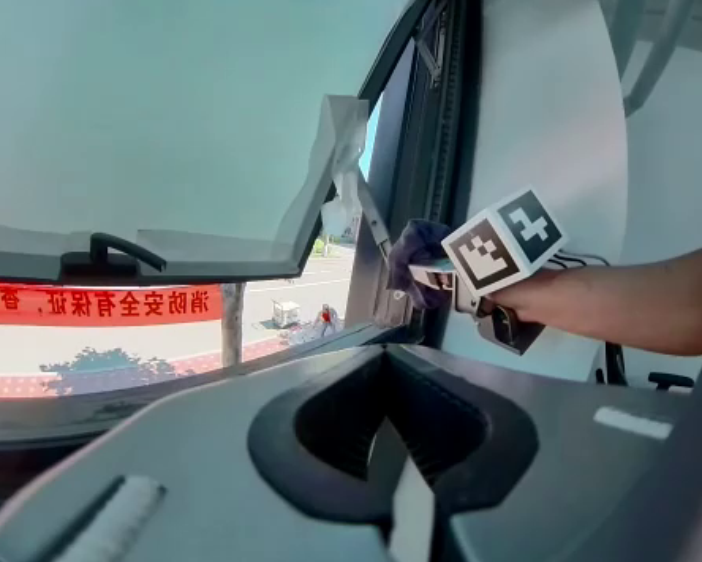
For this image, determine the depth of the point at (211, 84). A rough figure will do.
25 cm.

Could you estimate how far the point at (503, 94) is from the camera? A rough figure will do.
28 cm.

From the camera's point of view, is the point at (185, 312) or the point at (326, 21) farther away?
The point at (185, 312).

Find the depth of the point at (279, 331). A rough figure will do.
407 cm.

